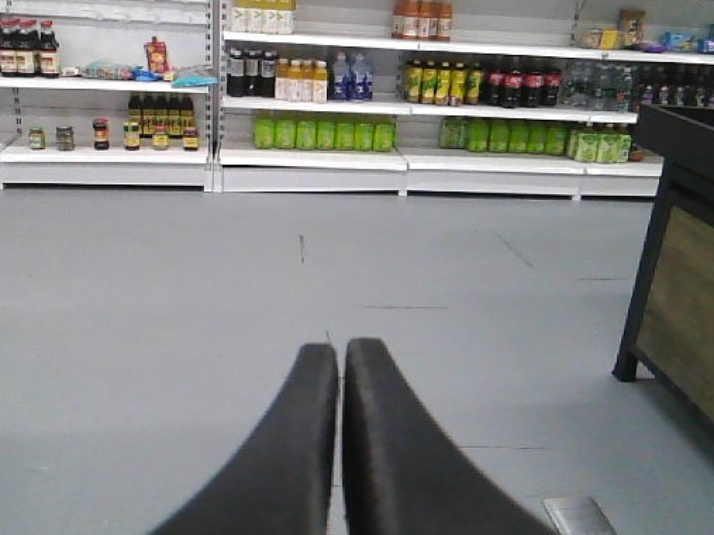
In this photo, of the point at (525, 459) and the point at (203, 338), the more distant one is the point at (203, 338).
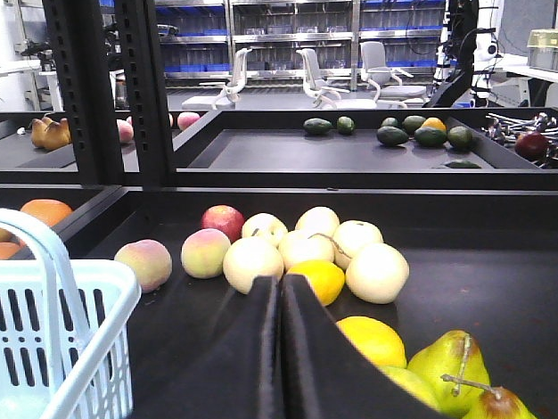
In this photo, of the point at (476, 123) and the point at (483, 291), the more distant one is the point at (476, 123).
